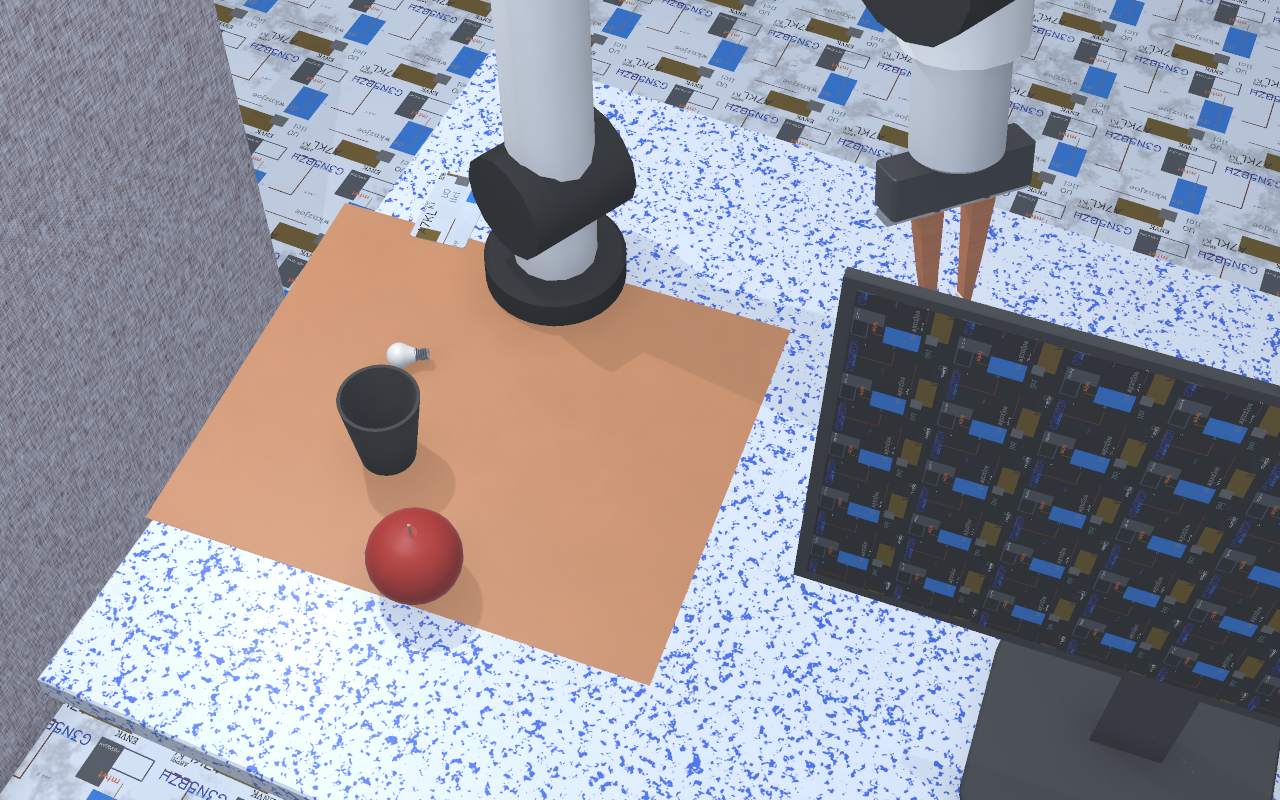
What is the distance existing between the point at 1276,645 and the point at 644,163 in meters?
0.789

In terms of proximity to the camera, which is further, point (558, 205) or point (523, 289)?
point (523, 289)

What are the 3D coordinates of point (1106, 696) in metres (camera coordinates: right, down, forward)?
(0.344, 0.218, 1.252)

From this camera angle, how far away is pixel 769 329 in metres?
1.524

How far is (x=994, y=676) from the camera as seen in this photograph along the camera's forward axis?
4.301 feet

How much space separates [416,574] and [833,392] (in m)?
0.412

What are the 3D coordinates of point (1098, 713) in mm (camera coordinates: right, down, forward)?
(343, 234, 1269)

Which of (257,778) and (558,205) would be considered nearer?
(257,778)

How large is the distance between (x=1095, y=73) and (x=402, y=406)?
1756 mm

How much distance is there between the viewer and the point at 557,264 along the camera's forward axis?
4.895ft

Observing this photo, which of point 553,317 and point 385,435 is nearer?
point 385,435

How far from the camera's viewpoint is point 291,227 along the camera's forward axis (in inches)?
101.26

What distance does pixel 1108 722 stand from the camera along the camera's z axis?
1251 millimetres

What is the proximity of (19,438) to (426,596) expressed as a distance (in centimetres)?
71.4

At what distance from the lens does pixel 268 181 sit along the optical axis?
262.8 centimetres

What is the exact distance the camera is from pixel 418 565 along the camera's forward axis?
130.1 cm

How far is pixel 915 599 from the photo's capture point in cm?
119.3
